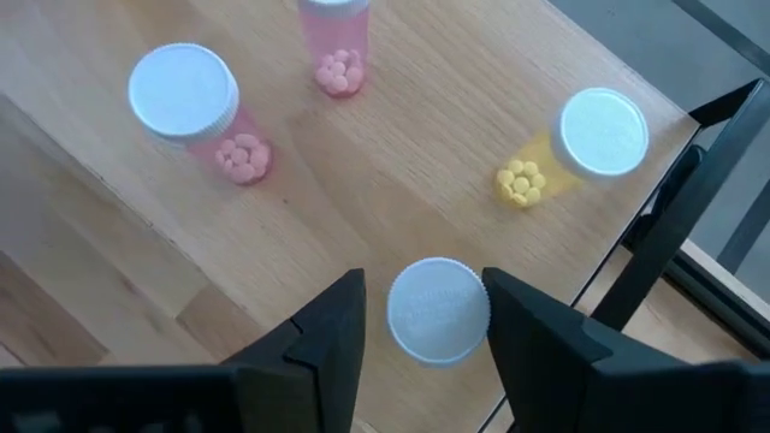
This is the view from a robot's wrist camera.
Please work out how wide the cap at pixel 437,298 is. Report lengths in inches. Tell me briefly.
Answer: For the cap at pixel 437,298, the width is 1.0 in.
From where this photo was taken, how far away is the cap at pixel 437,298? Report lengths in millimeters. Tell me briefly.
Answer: Seen from the camera, the cap at pixel 437,298 lies at a depth of 94 mm.
